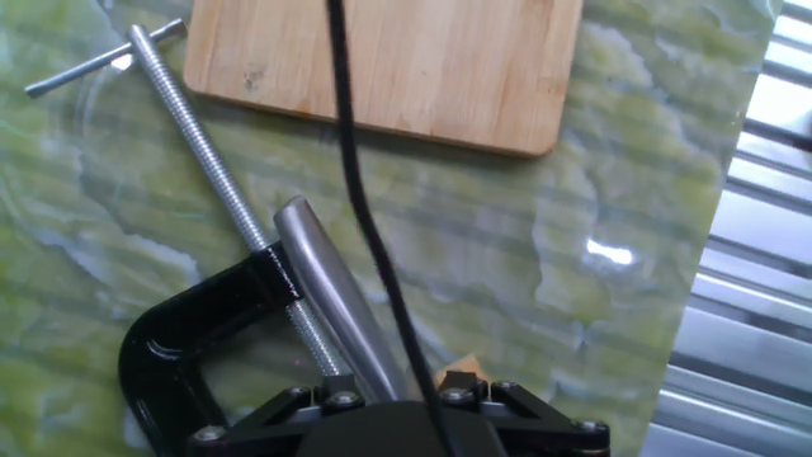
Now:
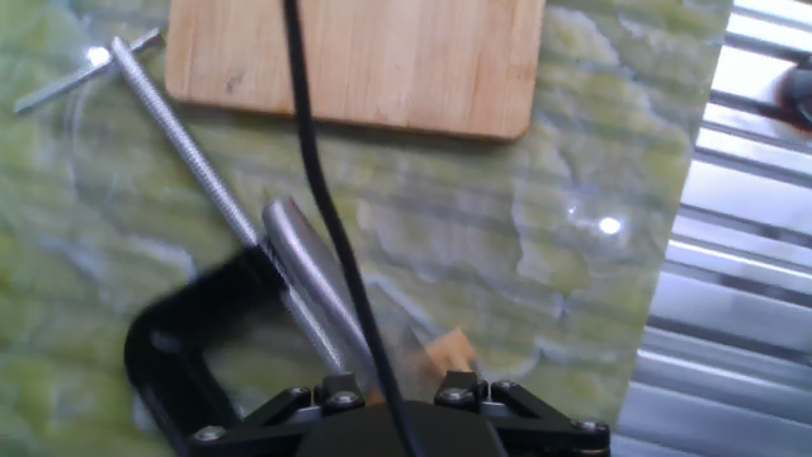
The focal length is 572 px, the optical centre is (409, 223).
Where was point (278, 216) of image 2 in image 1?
[291, 220]
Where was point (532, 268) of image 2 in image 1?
[551, 294]
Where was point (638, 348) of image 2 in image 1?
[661, 387]
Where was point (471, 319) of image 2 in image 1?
[485, 345]
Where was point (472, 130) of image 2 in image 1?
[497, 144]
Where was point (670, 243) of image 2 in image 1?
[697, 275]
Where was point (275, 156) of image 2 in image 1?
[289, 159]
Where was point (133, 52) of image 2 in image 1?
[152, 40]
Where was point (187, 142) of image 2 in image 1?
[200, 138]
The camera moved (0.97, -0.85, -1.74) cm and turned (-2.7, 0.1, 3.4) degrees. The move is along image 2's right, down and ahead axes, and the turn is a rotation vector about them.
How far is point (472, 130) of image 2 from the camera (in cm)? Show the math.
Match in image 1: (497, 144)
Lens distortion: small
With the camera's turn undone = (497, 144) rotated by (2.7, -0.1, -3.4) degrees = (491, 111)
Disparity in x = 491 − 472 = 19 px
Pixels from centre = 491 − 409 = 82 px
Depth = (focal length × move right − pixels from centre × move ahead) / disparity = (572 × 0.97 − 82 × (-1.74)) / 19 = (554.84 − (-142.68)) / 19 = 697.52 / 19 = 36.7 cm
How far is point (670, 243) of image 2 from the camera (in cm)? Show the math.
Match in image 1: (697, 275)
Lens distortion: small
With the camera's turn undone = (697, 275) rotated by (2.7, -0.1, -3.4) degrees = (697, 231)
Disparity in x = 697 − 670 = 27 px
Pixels from centre = 697 − 409 = 288 px
Depth = (focal length × move right − pixels from centre × move ahead) / disparity = (572 × 0.97 − 288 × (-1.74)) / 27 = (554.84 − (-501.12)) / 27 = 1055.96 / 27 = 39.1 cm
